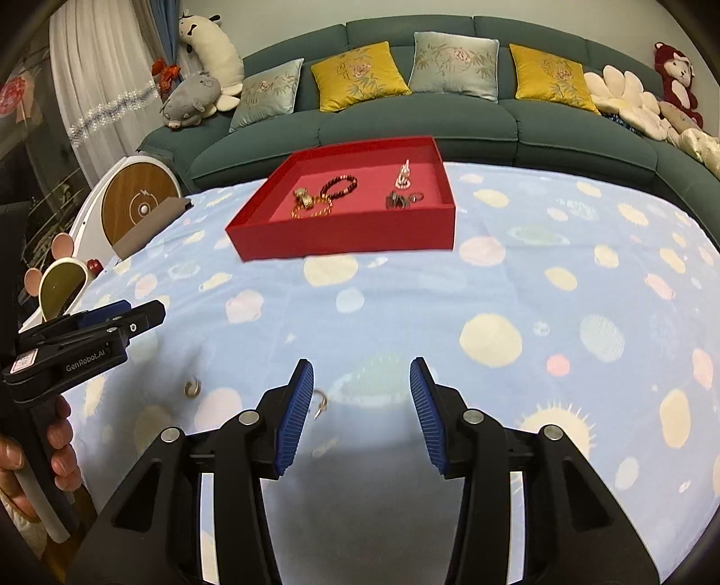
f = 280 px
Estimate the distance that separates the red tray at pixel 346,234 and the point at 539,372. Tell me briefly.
Straight line: 20.5 cm.

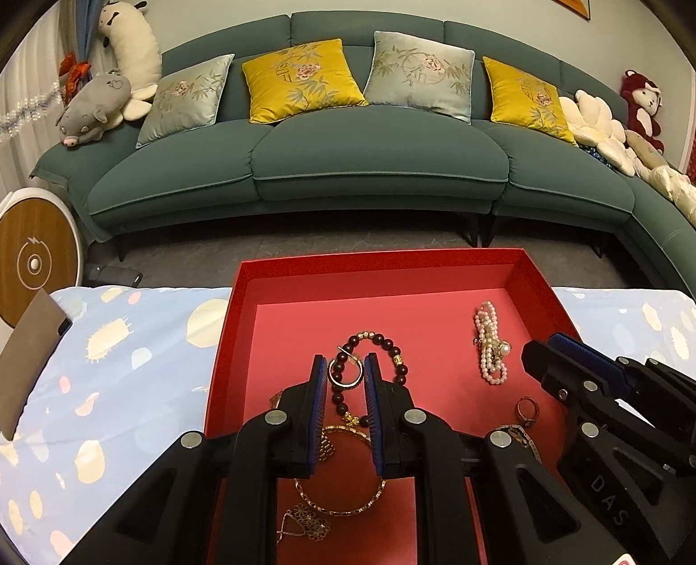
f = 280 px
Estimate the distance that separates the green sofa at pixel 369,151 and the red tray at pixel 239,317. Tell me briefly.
Straight line: 58.2 cm.

